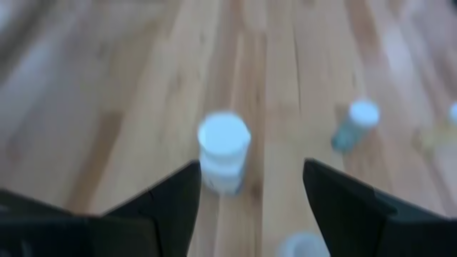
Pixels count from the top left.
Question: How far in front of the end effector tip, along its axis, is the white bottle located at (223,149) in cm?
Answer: 6.1 cm

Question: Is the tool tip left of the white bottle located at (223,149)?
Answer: No

